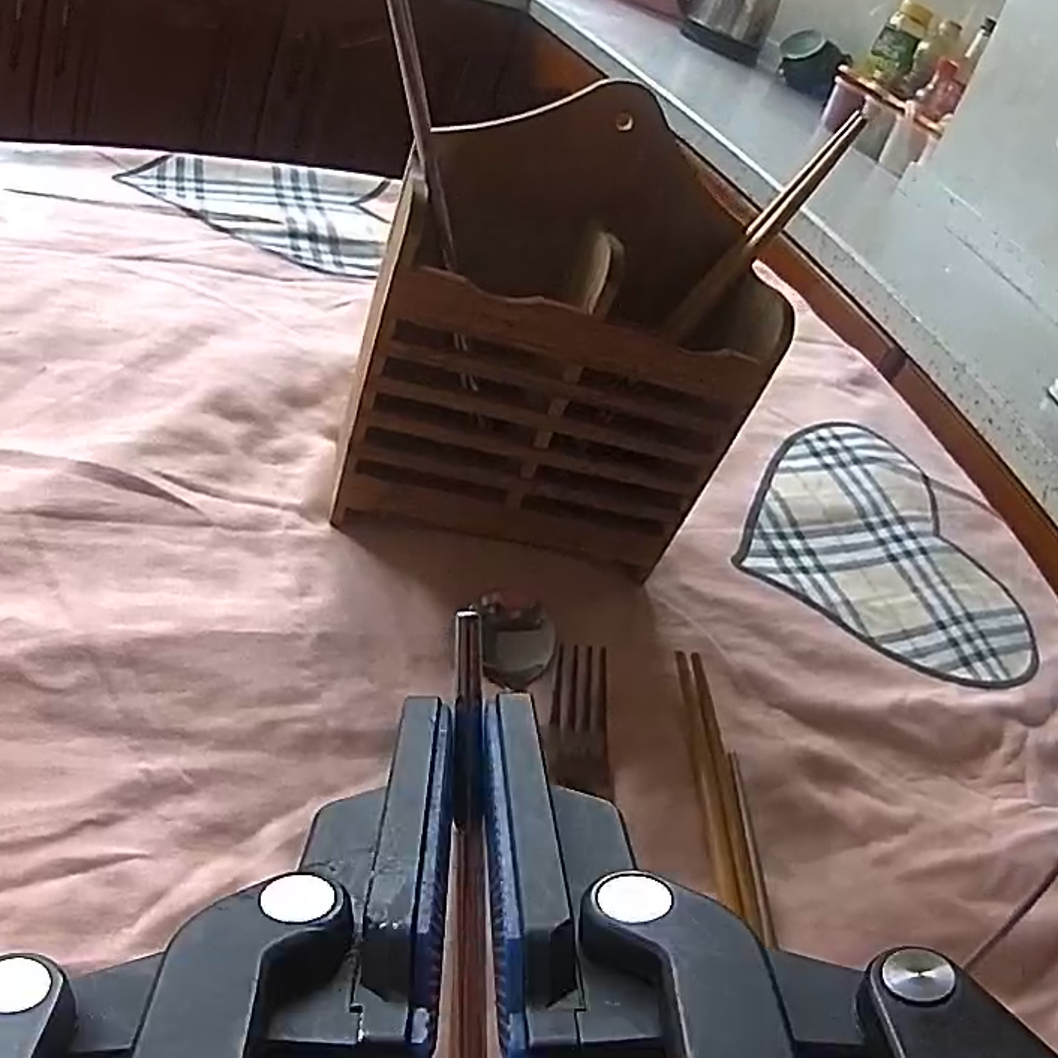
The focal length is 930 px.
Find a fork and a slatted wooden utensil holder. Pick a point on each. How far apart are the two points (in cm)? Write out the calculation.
Fork: pixel (579, 682), depth ≈ 32.9 cm
Slatted wooden utensil holder: pixel (504, 412), depth ≈ 33.8 cm
Difference in the image plane ≈ 10.2 cm
Depth difference = 33.8 - 32.9 = 0.9 cm
Straight-line distance = √(difference in the image plane² + depth difference²) = √(10.2² + 0.9²) = 10.2 cm
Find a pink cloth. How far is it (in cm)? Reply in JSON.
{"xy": [96, 642], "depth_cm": 28.4}
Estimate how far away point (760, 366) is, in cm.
32.8
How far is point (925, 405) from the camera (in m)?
0.641
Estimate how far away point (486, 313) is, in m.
0.310
